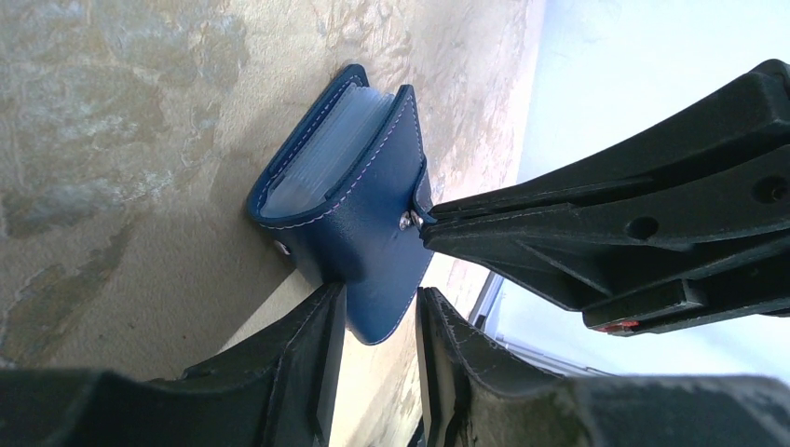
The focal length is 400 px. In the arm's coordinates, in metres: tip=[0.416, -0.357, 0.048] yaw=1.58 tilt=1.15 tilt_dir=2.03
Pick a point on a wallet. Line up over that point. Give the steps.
Wallet: pixel (338, 200)
Going straight down, the gripper lands at: (356, 284)
Gap right in the image ≈ -0.014 m
Gap up in the image ≈ 0.039 m
Image right, in the arm's axes = (cos(yaw), sin(yaw)) = (cos(1.58), sin(1.58)) = (-0.009, 1.000)
Image up, in the arm's axes = (-sin(yaw), cos(yaw)) = (-1.000, -0.009)
Move = gap right * image right + gap up * image up = -0.014 * (-0.009, 1.000) + 0.039 * (-1.000, -0.009) = (-0.039, -0.014) m
Goal = tip + move = (0.416, -0.357) + (-0.039, -0.014) = (0.377, -0.371) m
Distance to move = sqrt((-0.039)^2 + (-0.014)^2) = 0.041 m
Lined up before moving (within 0.02 m)? 0.041 >= 0.02, so no
